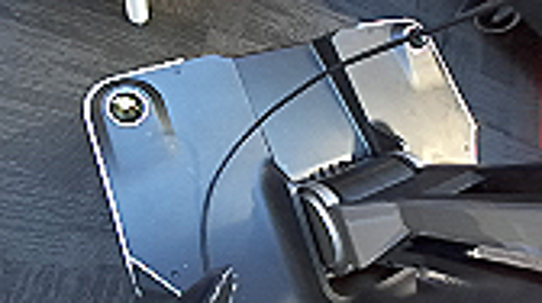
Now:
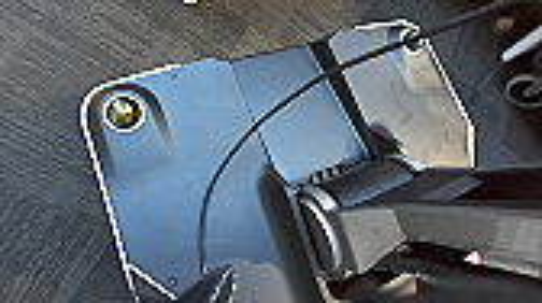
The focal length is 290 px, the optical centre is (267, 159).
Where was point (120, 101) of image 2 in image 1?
moved
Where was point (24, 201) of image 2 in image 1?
[42, 272]
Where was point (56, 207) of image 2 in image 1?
[76, 268]
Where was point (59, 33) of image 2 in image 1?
[18, 95]
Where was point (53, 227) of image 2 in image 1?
[79, 287]
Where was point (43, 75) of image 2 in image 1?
[17, 143]
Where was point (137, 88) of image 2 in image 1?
moved
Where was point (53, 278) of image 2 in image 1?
out of view
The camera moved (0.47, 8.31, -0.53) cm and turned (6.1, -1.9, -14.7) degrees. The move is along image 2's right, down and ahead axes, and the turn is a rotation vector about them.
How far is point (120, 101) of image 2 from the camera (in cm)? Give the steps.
Match in image 1: it moved, so can't triangulate
Estimated depth ≈ 40.2 cm
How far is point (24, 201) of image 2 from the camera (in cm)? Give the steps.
Match in image 1: (42, 272)
Lens distortion: small
With the camera's turn undone = (42, 272) rotated by (-6.1, 1.9, 14.7) degrees = (24, 244)
Parallax in y = 244 - 201 = 43 px
Pixels from centre = 244 - 159 = 85 px
Depth = (focal length × move down - pixels from centre × move ahead) / parallax = (290 × 8.31 - 85 × (-0.53)) / 43 = (2409.9 - (-45.05)) / 43 = 2454.95 / 43 = 57.1 cm
